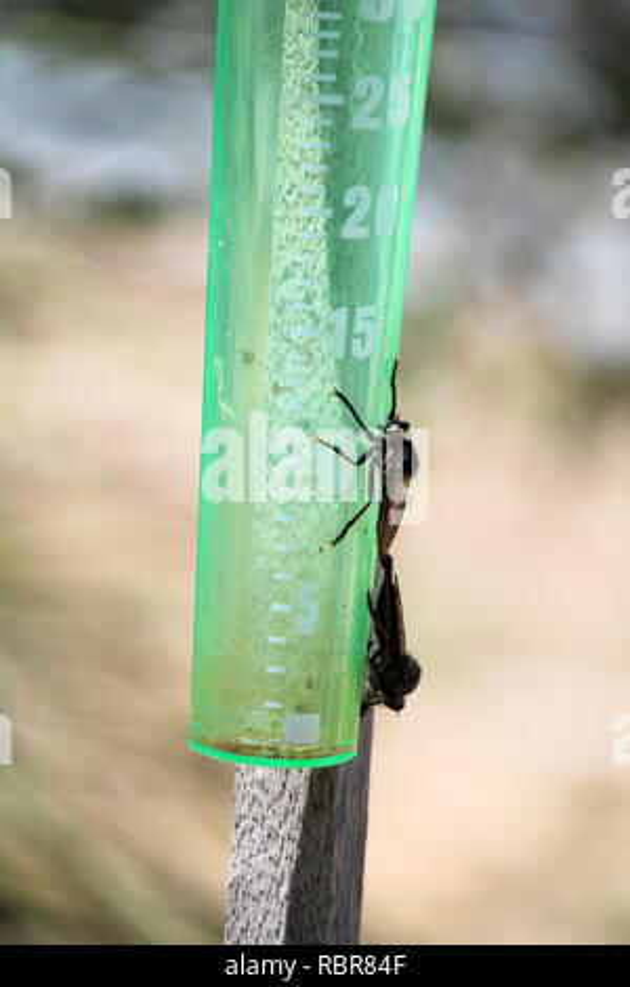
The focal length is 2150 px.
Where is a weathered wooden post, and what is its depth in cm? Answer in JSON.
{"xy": [299, 853], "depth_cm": 36.1}
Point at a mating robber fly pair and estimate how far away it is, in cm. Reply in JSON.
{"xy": [389, 601], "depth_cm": 35.3}
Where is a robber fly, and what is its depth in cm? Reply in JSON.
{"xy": [389, 467], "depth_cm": 34.8}
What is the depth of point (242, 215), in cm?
33.7
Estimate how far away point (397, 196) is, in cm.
34.0
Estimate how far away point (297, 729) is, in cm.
34.0
